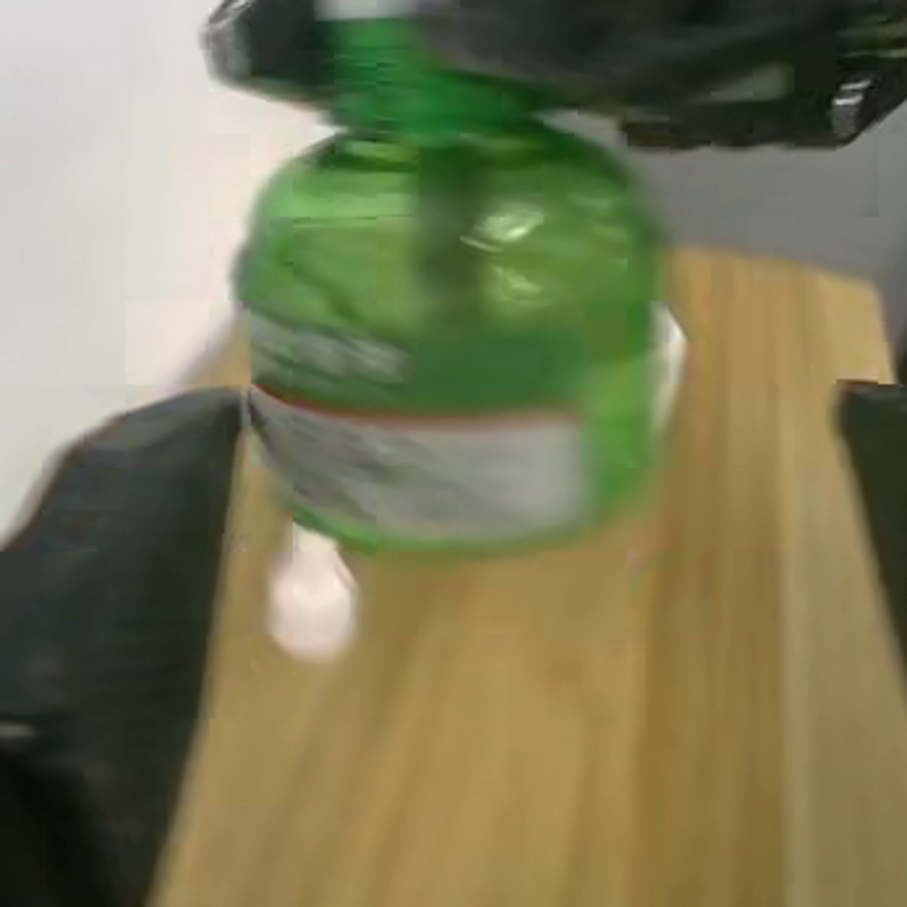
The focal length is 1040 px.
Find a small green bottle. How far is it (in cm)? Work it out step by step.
Position in the image: (450, 275)
Edge pixels: (239, 258), (659, 258)
Size in the image = 659 - 239 = 420 px
Physical size ≈ 4.3 cm
Distance = focal length × physical size / size in the image = 1040 × 4.3 / 420 = 10.6 cm
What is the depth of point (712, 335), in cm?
50.5
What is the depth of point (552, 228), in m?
0.10
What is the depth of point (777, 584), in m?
0.37
